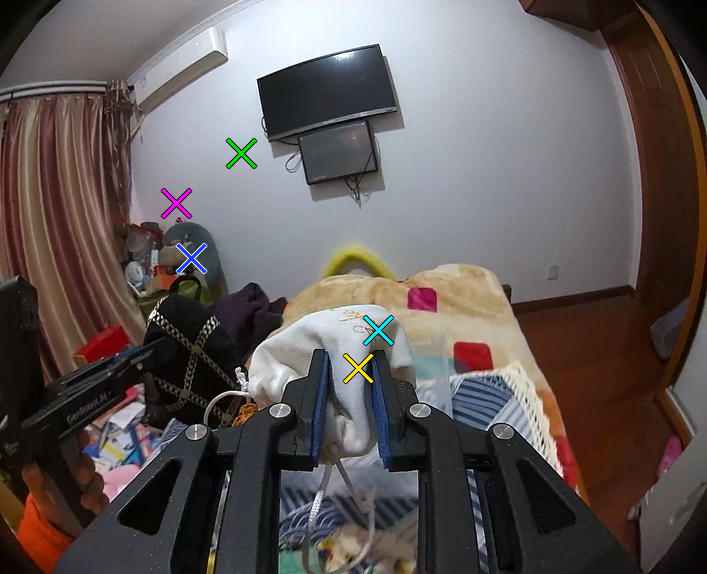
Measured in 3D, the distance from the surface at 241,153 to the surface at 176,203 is 65 cm.
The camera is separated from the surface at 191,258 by 157 cm.
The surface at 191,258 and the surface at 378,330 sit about 179 cm from each other.
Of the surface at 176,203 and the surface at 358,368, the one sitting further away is the surface at 176,203.
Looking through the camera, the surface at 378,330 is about 12 cm away.
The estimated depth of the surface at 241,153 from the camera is 143 cm.
